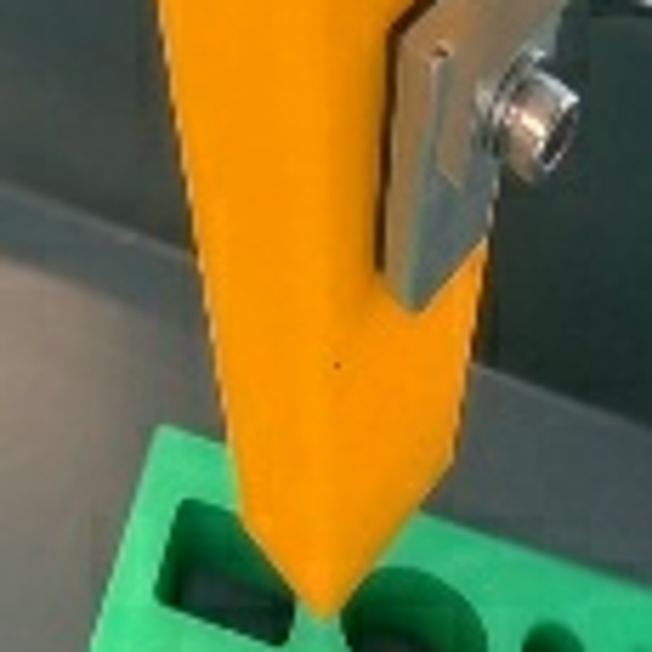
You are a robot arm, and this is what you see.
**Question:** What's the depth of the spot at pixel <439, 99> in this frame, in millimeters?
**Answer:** 124 mm

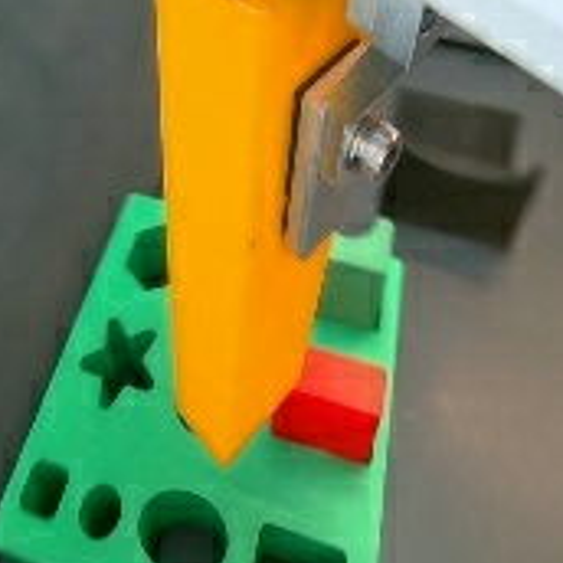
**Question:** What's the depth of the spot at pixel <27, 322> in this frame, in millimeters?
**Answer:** 375 mm

